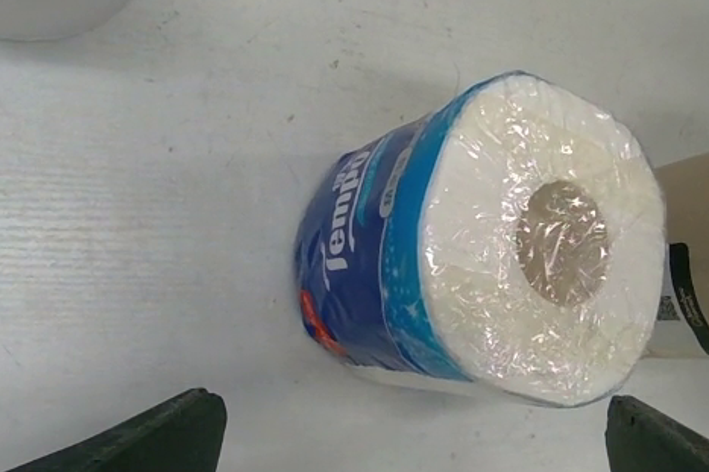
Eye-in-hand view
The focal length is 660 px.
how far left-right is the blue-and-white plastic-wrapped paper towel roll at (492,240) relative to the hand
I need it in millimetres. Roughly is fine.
22 mm to the right.
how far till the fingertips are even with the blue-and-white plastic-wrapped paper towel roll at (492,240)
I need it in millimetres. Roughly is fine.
65 mm.
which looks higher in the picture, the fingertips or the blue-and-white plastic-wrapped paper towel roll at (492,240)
The blue-and-white plastic-wrapped paper towel roll at (492,240).
